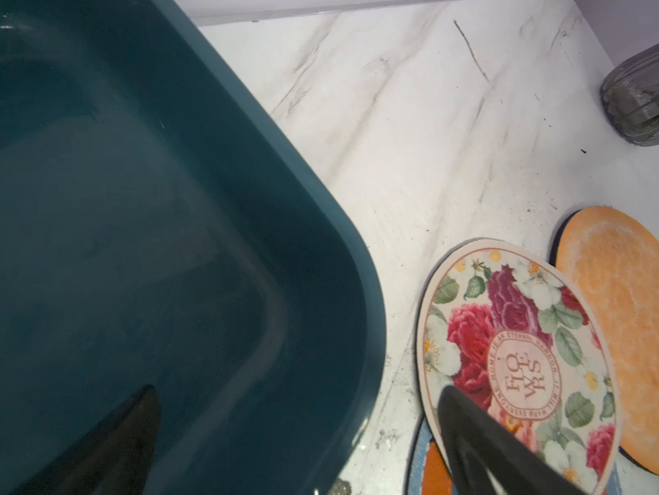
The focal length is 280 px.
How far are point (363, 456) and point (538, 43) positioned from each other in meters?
0.441

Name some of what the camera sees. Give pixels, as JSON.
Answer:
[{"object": "storage box", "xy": [263, 142]}]

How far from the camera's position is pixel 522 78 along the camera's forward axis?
31.3 centimetres

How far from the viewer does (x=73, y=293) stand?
0.371 ft

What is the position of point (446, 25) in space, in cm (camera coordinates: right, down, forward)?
(11.5, -20.6, 28.5)

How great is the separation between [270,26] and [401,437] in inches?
10.61

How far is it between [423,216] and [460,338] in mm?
82

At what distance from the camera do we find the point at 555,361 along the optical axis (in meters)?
0.228

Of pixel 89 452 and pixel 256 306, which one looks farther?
pixel 256 306

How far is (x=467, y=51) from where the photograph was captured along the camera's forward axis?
28.7 cm

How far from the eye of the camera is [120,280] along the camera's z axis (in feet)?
0.398

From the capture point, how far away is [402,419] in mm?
168

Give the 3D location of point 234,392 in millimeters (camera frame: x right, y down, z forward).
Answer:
(-46, 65, 131)

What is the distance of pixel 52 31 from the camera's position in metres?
0.130

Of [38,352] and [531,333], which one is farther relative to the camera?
[531,333]

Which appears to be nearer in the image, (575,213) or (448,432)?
(448,432)

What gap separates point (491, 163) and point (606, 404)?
195mm

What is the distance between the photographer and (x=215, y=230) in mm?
143
